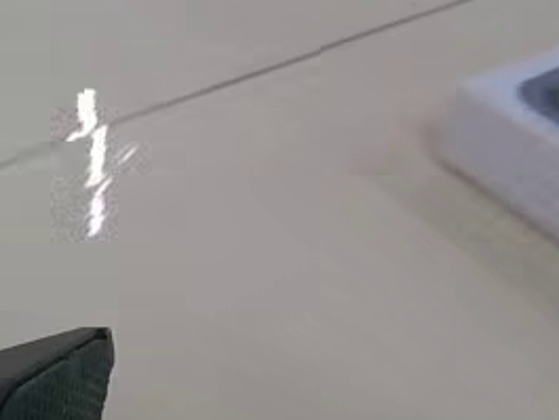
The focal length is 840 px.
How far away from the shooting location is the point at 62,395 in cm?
8.5

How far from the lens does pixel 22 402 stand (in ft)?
0.247

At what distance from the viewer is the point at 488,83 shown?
259 millimetres

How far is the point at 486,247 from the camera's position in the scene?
245 mm

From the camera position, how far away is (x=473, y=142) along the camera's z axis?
25.8 centimetres

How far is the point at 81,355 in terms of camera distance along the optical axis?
0.304 feet

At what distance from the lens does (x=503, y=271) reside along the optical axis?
0.238 metres
